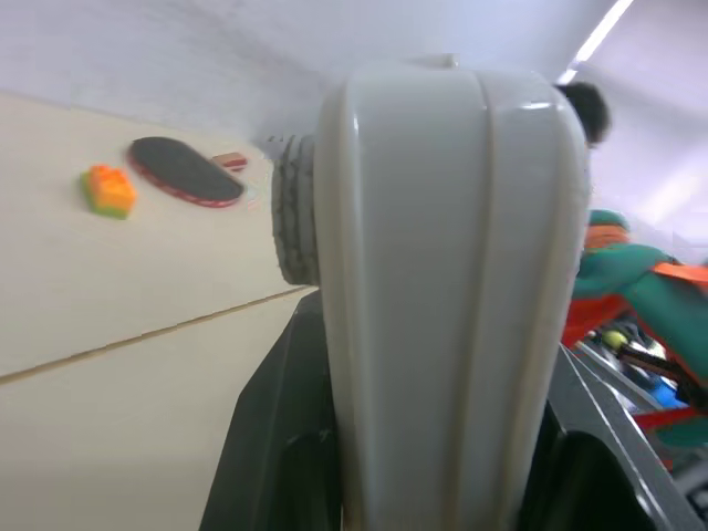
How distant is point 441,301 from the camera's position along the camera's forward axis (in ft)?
0.192

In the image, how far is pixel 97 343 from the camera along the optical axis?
28.1cm

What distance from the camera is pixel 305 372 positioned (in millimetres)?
66

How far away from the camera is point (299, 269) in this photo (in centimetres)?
6.4

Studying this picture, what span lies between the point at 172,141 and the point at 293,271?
0.579 metres

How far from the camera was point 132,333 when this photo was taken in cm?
30.2

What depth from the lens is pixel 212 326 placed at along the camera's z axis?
35.1 cm

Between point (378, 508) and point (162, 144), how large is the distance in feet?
1.883

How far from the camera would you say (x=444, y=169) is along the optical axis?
0.057m

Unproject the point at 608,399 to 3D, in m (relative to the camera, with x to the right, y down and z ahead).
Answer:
(0.040, 0.021, 0.067)

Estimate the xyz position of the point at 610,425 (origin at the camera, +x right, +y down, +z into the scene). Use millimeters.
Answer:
(37, 23, 63)

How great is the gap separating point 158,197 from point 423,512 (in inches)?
17.90

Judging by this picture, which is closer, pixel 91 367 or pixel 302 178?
pixel 302 178

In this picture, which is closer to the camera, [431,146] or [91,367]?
[431,146]

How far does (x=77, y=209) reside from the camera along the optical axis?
365 millimetres

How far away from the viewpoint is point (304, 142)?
63 millimetres

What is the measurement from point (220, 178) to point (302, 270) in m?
0.542

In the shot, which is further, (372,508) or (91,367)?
(91,367)

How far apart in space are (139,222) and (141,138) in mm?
180

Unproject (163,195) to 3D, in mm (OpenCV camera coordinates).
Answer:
(-202, -76, 459)
